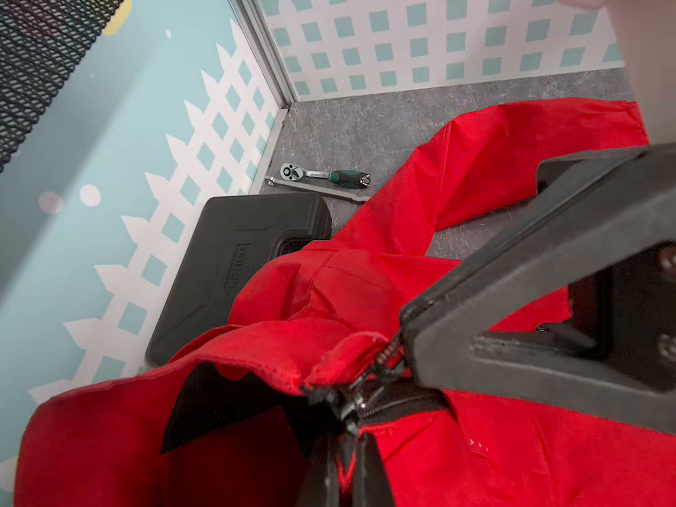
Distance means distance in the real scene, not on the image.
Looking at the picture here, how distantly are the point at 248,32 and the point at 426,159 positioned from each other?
0.40 metres

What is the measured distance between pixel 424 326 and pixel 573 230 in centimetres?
3.9

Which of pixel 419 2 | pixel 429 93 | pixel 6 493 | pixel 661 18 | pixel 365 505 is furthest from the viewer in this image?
pixel 429 93

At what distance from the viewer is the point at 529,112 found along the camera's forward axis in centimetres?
43.4

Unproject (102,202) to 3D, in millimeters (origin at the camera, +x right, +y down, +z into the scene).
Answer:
(-260, -52, 378)

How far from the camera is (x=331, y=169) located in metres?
0.56

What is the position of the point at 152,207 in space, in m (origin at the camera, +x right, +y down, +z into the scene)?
(-0.237, -0.055, 0.437)

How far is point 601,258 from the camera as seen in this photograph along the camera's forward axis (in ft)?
0.24

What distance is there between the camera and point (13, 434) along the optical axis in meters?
0.30

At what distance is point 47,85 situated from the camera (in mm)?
174

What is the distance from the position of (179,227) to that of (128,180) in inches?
3.56

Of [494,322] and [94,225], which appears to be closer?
[494,322]

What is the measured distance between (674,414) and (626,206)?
0.05m

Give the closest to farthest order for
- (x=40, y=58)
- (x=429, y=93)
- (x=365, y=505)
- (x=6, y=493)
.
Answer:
1. (x=365, y=505)
2. (x=40, y=58)
3. (x=6, y=493)
4. (x=429, y=93)

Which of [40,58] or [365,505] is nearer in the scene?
[365,505]

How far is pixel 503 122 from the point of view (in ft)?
1.46

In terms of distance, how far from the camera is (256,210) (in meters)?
0.47

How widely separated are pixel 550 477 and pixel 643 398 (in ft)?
0.85

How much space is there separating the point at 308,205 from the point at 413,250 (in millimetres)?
149

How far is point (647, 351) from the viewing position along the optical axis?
8.3 centimetres

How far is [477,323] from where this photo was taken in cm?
8.0

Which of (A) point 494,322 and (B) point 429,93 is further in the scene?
(B) point 429,93

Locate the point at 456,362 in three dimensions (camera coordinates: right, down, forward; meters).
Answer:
(0.029, 0.025, 0.081)
